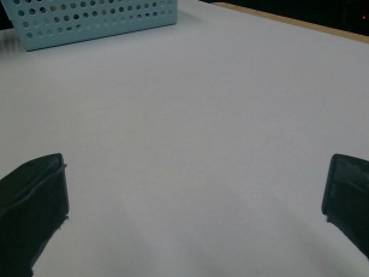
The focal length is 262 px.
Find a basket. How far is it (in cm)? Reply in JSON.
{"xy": [91, 19], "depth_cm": 40.8}
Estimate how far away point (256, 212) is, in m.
0.16
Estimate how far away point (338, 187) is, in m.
0.08
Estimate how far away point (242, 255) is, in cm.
13.7
